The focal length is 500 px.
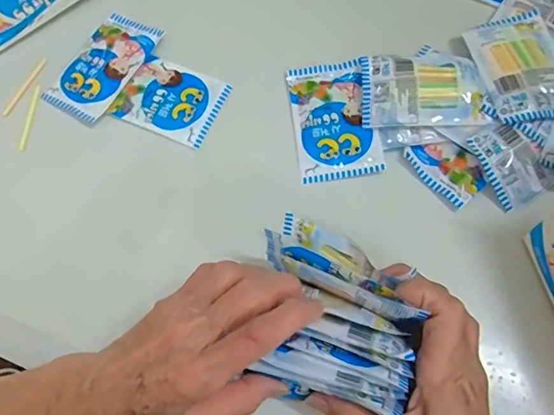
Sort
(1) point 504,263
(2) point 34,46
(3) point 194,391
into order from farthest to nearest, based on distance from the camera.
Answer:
(2) point 34,46 → (1) point 504,263 → (3) point 194,391

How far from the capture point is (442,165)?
383 mm

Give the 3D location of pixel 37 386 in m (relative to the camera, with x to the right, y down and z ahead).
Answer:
(-0.133, 0.100, 0.276)

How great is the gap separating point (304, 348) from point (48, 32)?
1.203 feet

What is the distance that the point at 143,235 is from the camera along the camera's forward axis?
1.426 feet

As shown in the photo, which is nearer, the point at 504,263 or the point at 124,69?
the point at 504,263

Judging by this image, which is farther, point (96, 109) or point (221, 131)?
point (221, 131)

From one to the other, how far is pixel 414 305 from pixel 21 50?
40.1 centimetres

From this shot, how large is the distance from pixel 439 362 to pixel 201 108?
0.870ft

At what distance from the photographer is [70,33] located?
1.486 ft

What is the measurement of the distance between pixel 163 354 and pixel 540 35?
377 mm

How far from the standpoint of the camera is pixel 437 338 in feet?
0.924

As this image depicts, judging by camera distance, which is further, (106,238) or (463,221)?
(106,238)

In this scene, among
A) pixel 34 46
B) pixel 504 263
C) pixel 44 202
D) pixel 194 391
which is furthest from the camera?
pixel 34 46

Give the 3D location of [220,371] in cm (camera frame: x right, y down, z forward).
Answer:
(-2.9, 8.3, 25.2)

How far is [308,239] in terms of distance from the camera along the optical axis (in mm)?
340

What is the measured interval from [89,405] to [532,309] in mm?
295

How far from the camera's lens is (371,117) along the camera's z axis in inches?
15.42

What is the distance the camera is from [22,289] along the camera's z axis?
38.6 cm

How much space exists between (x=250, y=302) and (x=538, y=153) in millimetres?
253

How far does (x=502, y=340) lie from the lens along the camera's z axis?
372 millimetres

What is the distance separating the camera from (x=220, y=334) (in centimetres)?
26.6

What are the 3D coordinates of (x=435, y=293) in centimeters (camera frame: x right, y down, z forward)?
(9.2, 5.0, 28.8)
